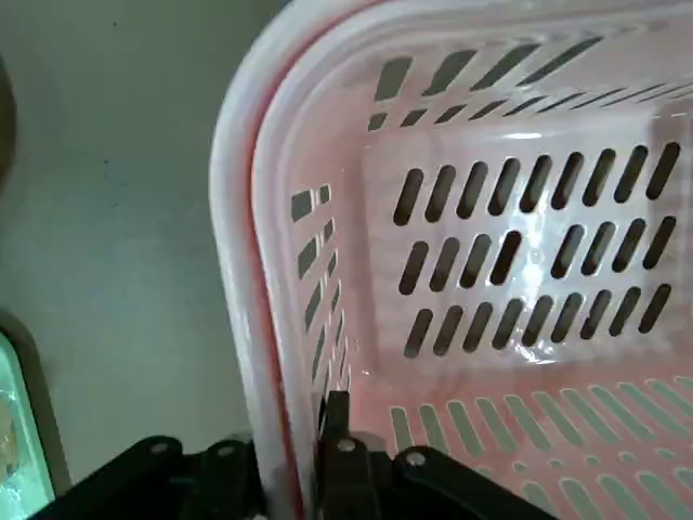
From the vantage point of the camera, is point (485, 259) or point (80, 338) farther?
point (80, 338)

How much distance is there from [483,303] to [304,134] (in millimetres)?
194

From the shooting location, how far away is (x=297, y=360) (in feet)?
0.334

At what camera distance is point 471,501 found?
3.43 inches

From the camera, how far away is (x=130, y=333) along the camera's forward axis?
300 millimetres

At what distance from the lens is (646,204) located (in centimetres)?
24.1

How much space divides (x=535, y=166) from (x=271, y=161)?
0.199 m

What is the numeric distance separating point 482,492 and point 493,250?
18.4 centimetres

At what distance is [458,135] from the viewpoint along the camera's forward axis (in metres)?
0.237

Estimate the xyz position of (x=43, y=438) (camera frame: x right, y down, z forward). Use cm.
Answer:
(-24.2, 14.0, 33.1)

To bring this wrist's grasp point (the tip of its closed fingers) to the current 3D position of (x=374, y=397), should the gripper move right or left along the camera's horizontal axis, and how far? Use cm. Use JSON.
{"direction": "right", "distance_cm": 2.4}

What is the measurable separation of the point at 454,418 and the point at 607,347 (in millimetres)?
114

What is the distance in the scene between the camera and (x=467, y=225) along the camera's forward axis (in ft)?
0.827

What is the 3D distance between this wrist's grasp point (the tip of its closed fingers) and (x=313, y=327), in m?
0.030

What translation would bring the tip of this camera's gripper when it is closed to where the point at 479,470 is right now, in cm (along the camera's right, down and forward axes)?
(7.1, 4.4, 4.1)

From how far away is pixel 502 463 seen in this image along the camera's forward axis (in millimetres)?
199

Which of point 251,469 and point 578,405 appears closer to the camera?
point 251,469

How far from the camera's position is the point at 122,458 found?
10.2 cm

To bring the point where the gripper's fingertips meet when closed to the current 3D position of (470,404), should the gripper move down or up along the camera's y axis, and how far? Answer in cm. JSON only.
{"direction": "down", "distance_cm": 2.8}

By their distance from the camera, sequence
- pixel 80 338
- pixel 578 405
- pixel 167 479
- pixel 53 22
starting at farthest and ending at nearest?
pixel 80 338 > pixel 53 22 > pixel 578 405 > pixel 167 479

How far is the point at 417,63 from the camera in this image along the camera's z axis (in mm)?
104

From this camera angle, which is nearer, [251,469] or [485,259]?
[251,469]

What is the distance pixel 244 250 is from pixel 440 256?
183 mm

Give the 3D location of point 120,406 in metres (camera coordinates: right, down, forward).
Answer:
(-0.173, 0.110, 0.317)

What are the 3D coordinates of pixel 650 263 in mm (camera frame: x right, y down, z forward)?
(184, 1, 252)

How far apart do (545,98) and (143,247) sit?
0.847 ft

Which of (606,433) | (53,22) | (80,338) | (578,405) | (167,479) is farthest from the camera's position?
(80,338)
